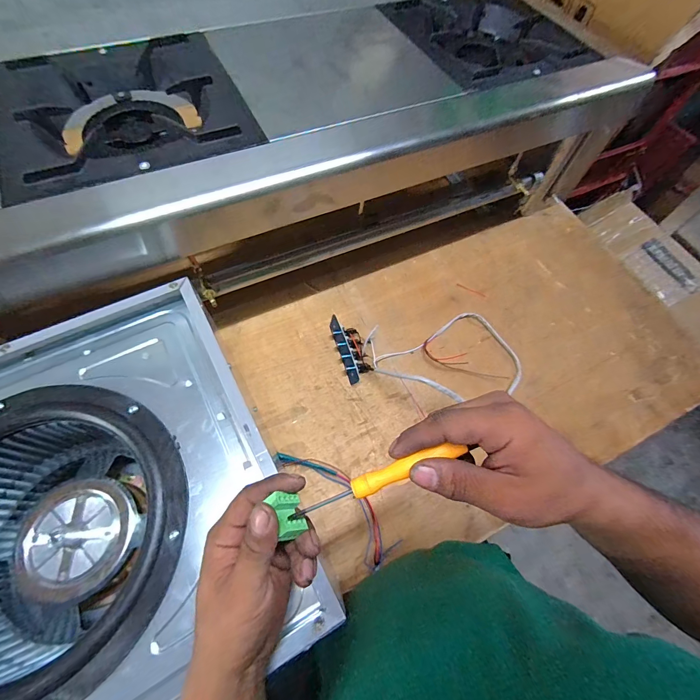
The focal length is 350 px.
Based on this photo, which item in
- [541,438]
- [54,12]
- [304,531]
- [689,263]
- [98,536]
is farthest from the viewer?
[689,263]

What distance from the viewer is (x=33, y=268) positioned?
418 millimetres

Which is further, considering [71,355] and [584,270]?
[584,270]

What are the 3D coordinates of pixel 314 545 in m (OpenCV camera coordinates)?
(-0.026, 0.140, 0.250)

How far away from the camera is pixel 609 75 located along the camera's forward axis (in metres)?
0.625

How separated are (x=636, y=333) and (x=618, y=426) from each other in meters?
0.220

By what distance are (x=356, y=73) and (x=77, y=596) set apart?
2.490 feet

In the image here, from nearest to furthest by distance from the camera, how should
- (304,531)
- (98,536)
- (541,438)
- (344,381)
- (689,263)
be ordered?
(541,438), (304,531), (98,536), (344,381), (689,263)

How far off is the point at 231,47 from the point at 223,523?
26.10 inches

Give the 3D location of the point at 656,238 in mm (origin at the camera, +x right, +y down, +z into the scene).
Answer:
(992, -360, 1132)

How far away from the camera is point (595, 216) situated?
121.2 centimetres

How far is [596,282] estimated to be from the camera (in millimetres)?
769

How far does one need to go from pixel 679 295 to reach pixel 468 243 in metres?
0.839

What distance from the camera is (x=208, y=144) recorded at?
42.7cm

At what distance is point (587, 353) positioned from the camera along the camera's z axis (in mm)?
683

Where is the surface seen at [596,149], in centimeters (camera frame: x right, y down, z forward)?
(55.4, -44.9, 78.5)

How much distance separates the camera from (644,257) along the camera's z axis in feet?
3.728

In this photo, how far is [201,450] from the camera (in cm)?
36.9

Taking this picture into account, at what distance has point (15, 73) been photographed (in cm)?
47.0

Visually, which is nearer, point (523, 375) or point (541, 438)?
point (541, 438)

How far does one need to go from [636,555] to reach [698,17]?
0.878 meters

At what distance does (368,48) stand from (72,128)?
0.453 m

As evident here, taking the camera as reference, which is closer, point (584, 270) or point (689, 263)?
point (584, 270)
